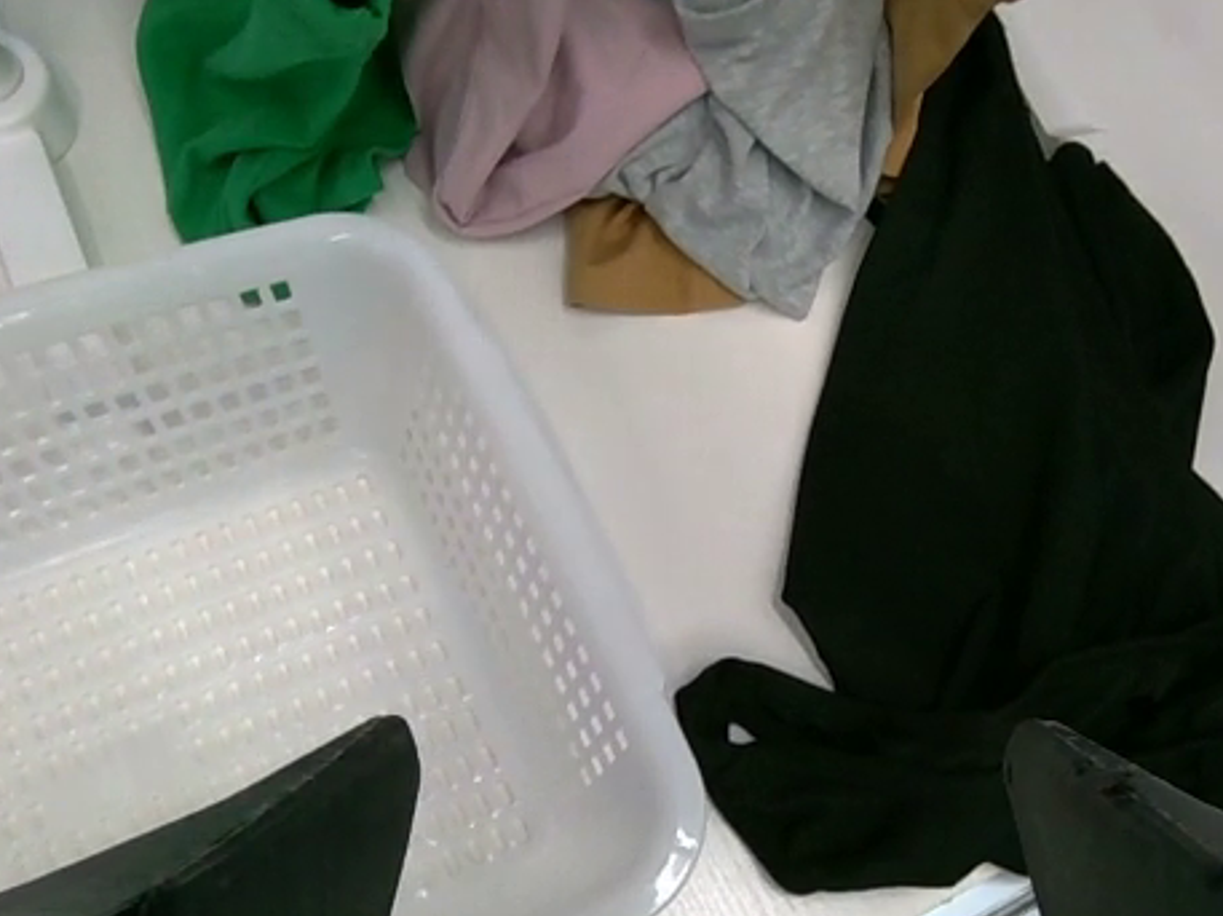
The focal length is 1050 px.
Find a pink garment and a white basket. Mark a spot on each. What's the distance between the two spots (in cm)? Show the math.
Pink garment: at (544, 70), depth ≈ 43.0 cm
White basket: at (223, 502), depth ≈ 42.3 cm
Offset in the image plane ≈ 22.1 cm
Depth offset = 43.0 - 42.3 = 0.7 cm
Total distance = √(offset in the image plane² + depth offset²) = √(22.1² + 0.7²) = 22.1 cm
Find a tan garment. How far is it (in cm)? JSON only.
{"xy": [627, 266], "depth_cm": 48.8}
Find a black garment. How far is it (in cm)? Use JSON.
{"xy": [1012, 547], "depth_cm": 47.5}
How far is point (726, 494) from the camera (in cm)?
47.2
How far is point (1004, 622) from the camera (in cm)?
46.1
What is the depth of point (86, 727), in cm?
38.7
